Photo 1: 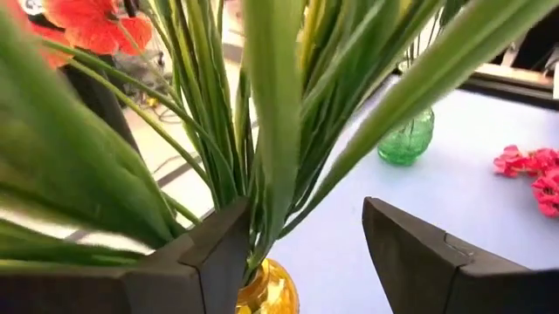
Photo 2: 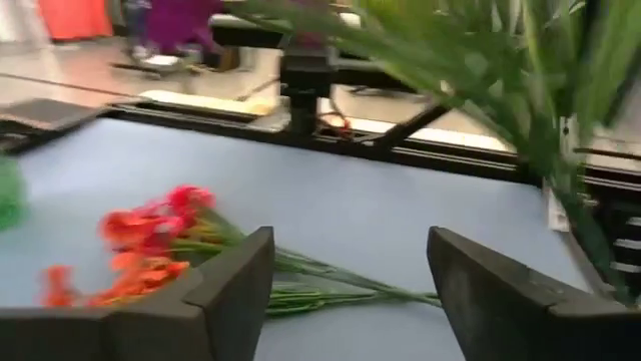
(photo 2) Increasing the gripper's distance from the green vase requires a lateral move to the right.
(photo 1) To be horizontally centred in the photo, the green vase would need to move left.
